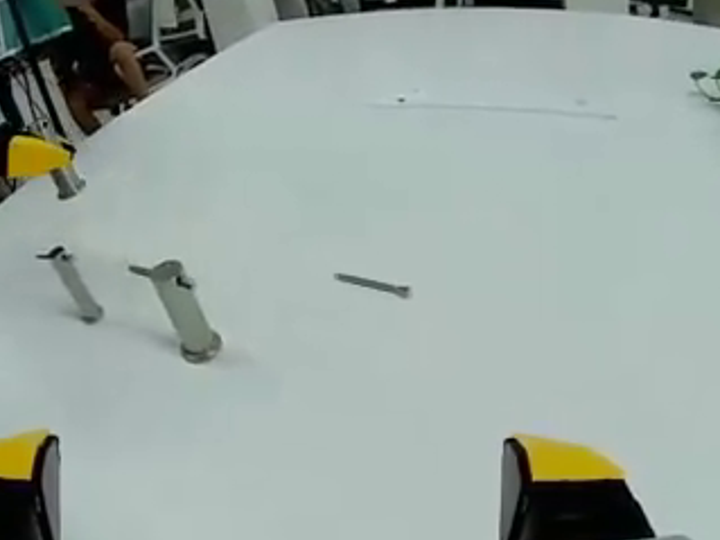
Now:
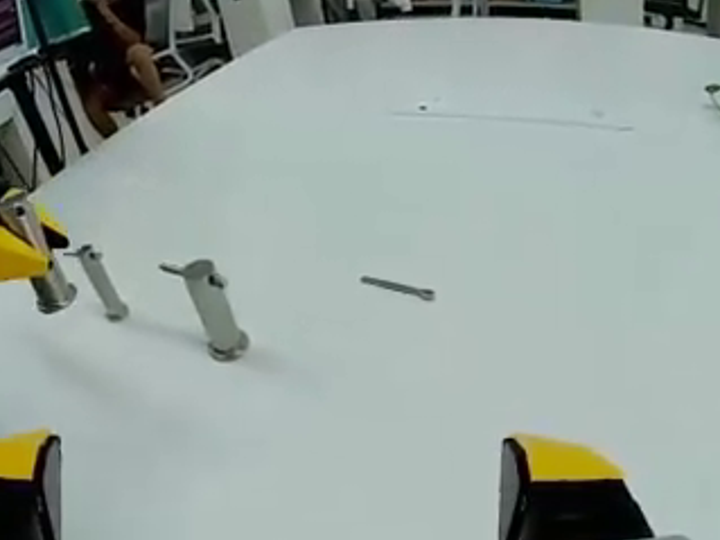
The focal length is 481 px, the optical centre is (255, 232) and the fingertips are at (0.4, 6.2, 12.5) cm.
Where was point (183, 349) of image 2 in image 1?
[157, 350]
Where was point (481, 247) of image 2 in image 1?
[461, 240]
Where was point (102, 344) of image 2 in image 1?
[78, 347]
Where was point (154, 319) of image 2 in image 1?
[127, 321]
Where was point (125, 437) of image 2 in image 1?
[106, 439]
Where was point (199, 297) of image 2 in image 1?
[168, 298]
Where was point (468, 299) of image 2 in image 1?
[446, 294]
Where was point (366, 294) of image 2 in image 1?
[342, 291]
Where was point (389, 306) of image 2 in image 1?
[366, 303]
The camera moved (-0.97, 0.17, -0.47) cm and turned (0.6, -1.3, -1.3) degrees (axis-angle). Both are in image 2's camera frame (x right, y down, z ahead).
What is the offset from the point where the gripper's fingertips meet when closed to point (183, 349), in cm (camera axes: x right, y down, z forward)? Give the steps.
Match in image 1: (157, 350)
Lens distortion: too large to triangulate
Depth by eye ≈ 30.7 cm
Right of the camera ≈ -4.7 cm
Down from the camera ≈ 7.7 cm
Offset = (right, down, depth) − fingertips = (-4.7, 7.7, 30.7) − (0.4, 6.2, 12.5) = (-5.1, 1.5, 18.2) cm
Is that point where the fingertips would close? no
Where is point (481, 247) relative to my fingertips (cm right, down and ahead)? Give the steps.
Match in image 1: (461, 240)
Lens distortion: too large to triangulate
Depth by eye ≈ 31.5 cm
Right of the camera ≈ 16.1 cm
Down from the camera ≈ 1.0 cm
Offset = (right, down, depth) − fingertips = (16.1, 1.0, 31.5) − (0.4, 6.2, 12.5) = (15.7, -5.2, 19.0) cm
Is that point where the fingertips would close? no
